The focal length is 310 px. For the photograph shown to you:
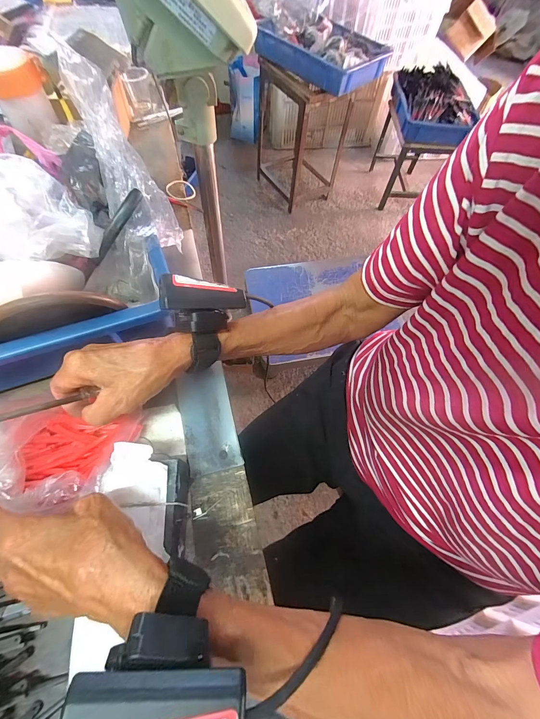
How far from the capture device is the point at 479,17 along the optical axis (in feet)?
5.28

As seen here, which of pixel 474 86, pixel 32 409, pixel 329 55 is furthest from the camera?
pixel 474 86

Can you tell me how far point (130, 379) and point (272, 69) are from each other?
1.32 meters

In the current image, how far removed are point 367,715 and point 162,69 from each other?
0.60 m

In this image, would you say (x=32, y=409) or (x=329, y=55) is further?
(x=329, y=55)

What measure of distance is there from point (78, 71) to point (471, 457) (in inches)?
20.51

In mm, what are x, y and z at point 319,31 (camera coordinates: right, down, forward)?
(172, -1136, 1055)

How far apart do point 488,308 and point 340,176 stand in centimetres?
163.1

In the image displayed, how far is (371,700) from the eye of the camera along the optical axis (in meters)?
0.14

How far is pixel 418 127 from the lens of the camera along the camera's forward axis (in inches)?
42.81

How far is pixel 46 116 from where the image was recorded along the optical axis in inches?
16.70

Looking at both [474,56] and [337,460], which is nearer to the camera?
[337,460]

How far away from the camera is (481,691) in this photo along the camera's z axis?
0.15 metres

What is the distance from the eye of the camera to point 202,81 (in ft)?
1.48

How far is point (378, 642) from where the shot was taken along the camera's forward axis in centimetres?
16.6

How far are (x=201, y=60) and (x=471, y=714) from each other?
0.60 meters

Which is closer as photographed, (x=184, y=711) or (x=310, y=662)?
(x=184, y=711)

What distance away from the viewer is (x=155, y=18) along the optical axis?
335mm

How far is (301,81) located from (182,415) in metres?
1.34

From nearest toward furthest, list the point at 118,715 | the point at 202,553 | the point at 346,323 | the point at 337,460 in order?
the point at 118,715, the point at 202,553, the point at 346,323, the point at 337,460

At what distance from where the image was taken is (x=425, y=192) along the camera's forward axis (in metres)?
0.23

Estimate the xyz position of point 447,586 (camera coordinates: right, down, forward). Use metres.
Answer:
(0.189, 0.241, 0.324)

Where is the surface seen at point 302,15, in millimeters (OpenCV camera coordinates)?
(115, -1234, 1093)
